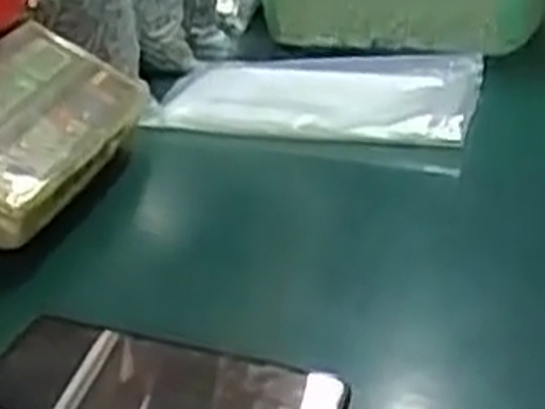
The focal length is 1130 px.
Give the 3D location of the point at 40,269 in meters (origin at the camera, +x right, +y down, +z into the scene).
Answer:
(-0.177, 0.050, 0.860)

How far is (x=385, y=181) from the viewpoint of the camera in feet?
2.915

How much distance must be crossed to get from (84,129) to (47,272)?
0.164m

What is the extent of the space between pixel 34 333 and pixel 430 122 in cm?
40.1

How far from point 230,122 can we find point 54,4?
168 mm

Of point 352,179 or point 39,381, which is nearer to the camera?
point 39,381

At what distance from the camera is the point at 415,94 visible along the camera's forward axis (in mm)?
904

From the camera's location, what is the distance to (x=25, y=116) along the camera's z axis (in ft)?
2.327

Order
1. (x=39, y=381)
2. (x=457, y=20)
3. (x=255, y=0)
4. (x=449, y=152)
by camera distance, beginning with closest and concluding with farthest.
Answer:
1. (x=39, y=381)
2. (x=449, y=152)
3. (x=457, y=20)
4. (x=255, y=0)

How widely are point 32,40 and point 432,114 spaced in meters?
0.303

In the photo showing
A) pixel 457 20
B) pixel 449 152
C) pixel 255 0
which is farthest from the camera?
pixel 255 0

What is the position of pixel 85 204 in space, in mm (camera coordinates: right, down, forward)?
(-142, 0, 858)

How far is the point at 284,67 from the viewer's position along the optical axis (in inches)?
39.40

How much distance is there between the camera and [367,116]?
872mm

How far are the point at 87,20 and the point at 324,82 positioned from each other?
204 mm

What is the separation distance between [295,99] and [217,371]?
0.412m

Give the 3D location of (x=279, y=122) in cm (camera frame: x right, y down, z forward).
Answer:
(0.5, -6.3, 88.1)

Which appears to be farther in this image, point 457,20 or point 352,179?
point 457,20

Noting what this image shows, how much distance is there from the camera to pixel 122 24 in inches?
36.02

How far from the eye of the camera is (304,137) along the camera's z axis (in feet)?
2.872

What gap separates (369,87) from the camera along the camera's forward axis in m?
0.939

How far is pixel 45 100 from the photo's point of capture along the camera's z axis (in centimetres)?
73.6
